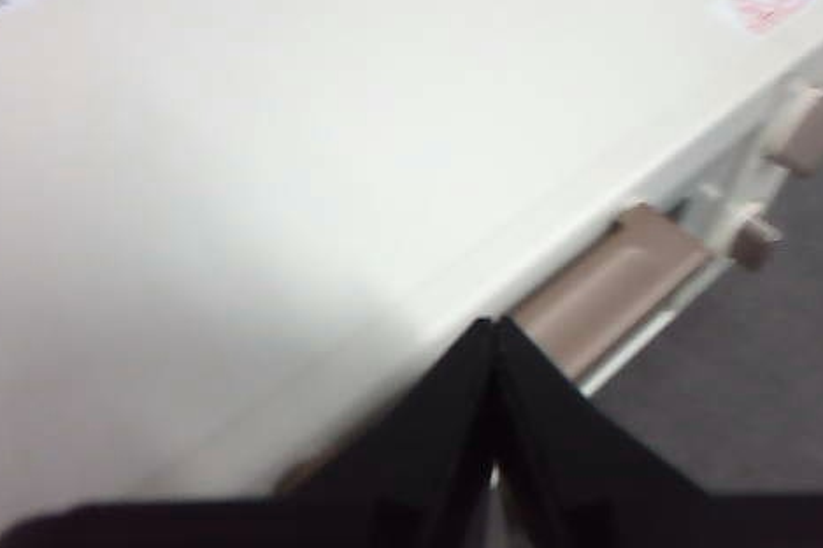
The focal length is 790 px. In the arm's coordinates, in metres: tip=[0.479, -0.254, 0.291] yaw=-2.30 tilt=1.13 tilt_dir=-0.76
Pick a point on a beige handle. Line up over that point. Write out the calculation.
Beige handle: pixel (618, 304)
Where the gripper would land: (477, 530)
Offset right in the picture: about 0.038 m
Offset up in the picture: about 0.065 m
Picture right, in the arm's axes = (cos(yaw), sin(yaw)) = (cos(-2.30), sin(-2.30)) = (-0.666, -0.746)
Picture up, in the arm's axes = (-sin(yaw), cos(yaw)) = (0.746, -0.666)
Move = offset right * picture right + offset up * picture up = 0.038 * (-0.666, -0.746) + 0.065 * (0.746, -0.666) = (0.023, -0.072) m
New position = tip + move = (0.479, -0.254) + (0.023, -0.072) = (0.502, -0.326) m
Distance to move = sqrt(0.023^2 + (-0.072)^2) = 0.076 m
Lined up before the move (within 0.02 m)? 0.076 >= 0.02, so no
